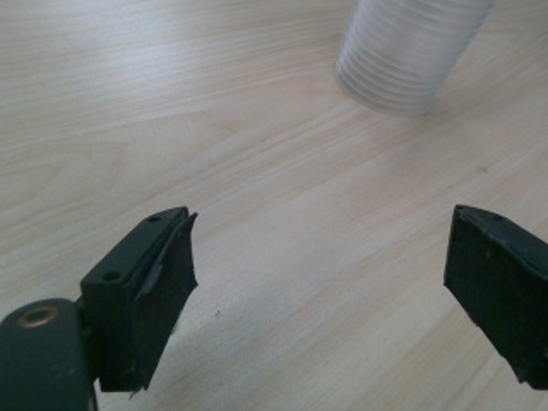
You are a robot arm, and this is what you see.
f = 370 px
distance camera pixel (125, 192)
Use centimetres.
The depth is 16.4cm.
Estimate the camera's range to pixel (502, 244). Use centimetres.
Pixel (502, 244) sits about 7.6cm away.
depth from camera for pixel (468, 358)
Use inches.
It's about 5.9in away.
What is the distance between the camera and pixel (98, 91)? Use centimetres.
Somewhere near 19.6cm.
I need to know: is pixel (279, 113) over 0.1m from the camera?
Yes
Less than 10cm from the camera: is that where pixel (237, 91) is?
No
